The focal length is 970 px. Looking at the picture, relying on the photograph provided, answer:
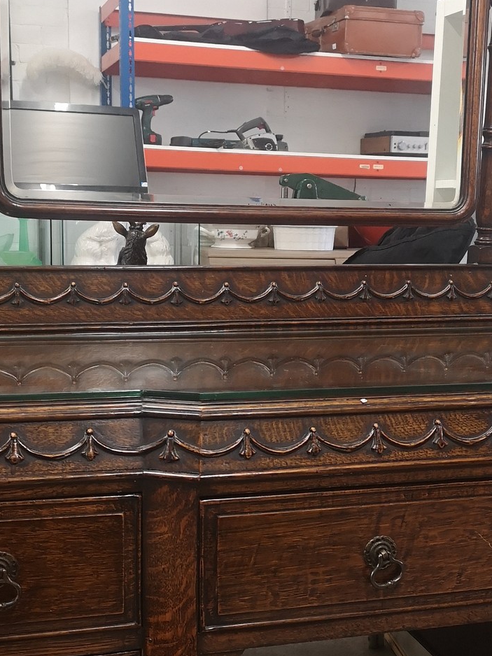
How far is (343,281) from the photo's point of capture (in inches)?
58.5

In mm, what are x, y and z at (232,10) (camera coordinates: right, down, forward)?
(-20, -496, 1552)

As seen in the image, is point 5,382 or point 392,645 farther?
point 392,645

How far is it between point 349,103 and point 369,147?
0.26 feet

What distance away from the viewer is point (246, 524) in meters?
1.04

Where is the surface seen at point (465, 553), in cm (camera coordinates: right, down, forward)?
(26, 27, 112)

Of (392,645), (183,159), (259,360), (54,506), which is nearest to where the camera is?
(54,506)

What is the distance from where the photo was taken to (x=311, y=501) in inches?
41.6

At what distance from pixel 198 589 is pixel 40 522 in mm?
188

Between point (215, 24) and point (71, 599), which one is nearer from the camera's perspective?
point (71, 599)

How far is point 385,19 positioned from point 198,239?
48 cm

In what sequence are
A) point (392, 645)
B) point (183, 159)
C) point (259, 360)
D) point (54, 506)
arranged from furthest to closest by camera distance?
point (392, 645) > point (183, 159) > point (259, 360) > point (54, 506)

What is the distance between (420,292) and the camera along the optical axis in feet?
4.98

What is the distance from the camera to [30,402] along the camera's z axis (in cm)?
99

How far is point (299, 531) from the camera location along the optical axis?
106 cm

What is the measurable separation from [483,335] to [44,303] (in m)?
0.67

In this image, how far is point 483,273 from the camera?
5.09 feet

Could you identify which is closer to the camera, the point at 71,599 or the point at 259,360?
the point at 71,599

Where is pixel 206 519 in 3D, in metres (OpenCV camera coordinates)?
(-0.04, 0.21, 1.03)

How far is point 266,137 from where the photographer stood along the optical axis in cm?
158

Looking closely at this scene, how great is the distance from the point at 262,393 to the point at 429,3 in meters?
0.88

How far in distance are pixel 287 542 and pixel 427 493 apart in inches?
6.9

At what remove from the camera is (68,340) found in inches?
53.3
